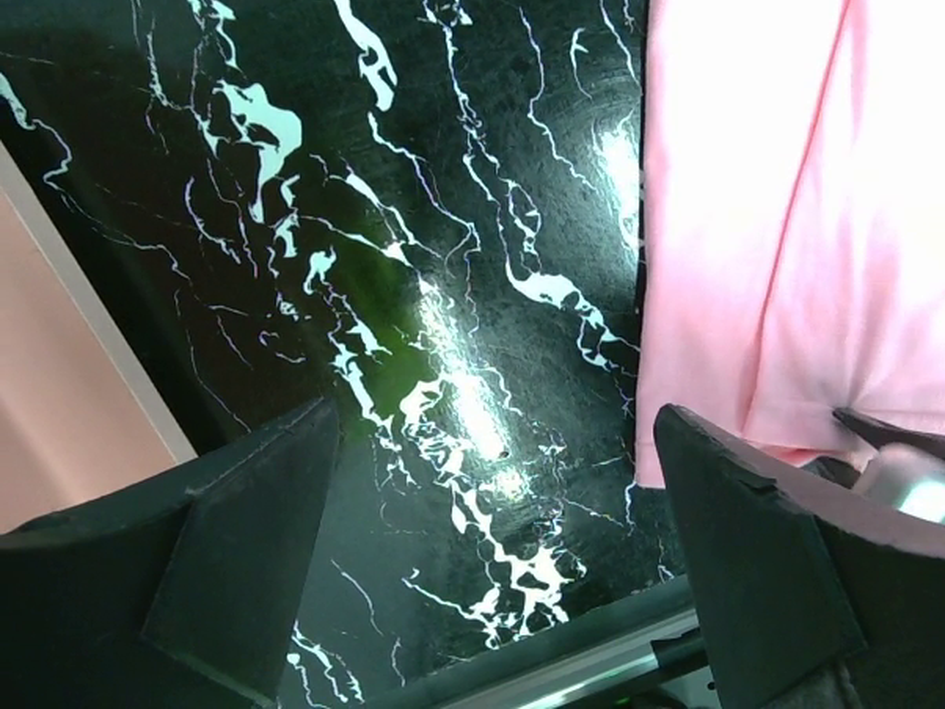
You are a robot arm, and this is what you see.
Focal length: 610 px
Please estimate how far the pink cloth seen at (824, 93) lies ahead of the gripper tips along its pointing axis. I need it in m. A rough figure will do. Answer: 0.17 metres.
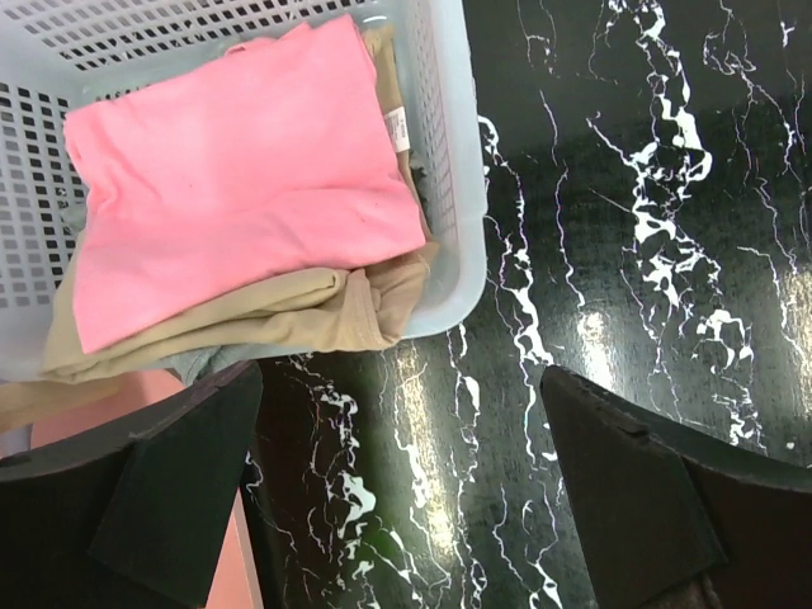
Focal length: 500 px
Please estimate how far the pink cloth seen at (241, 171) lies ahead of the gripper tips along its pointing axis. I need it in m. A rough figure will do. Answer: 0.21 metres.
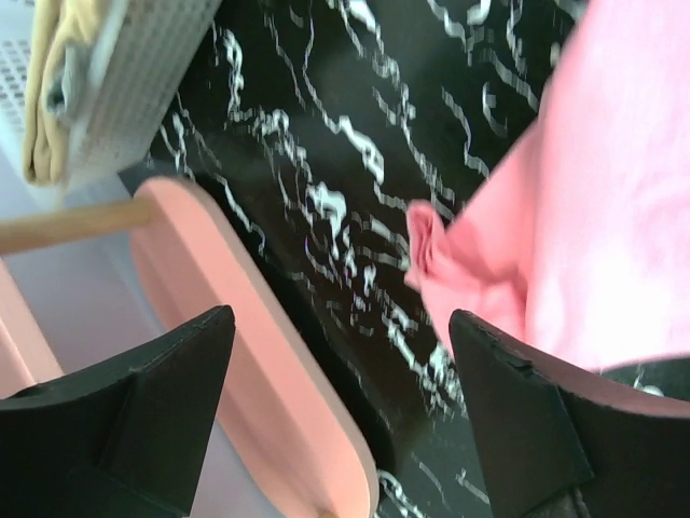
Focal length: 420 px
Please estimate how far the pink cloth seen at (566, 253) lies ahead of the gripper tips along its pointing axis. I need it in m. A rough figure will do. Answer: 0.06 metres.
